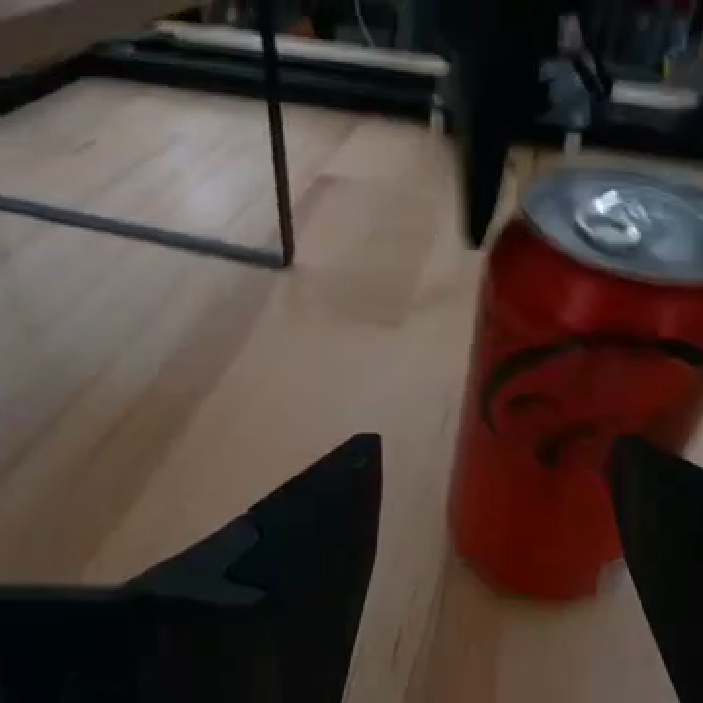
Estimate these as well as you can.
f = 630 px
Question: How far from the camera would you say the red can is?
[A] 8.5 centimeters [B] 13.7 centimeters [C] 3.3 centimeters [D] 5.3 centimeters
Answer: B

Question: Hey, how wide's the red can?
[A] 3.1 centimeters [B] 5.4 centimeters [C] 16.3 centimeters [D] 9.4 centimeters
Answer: B

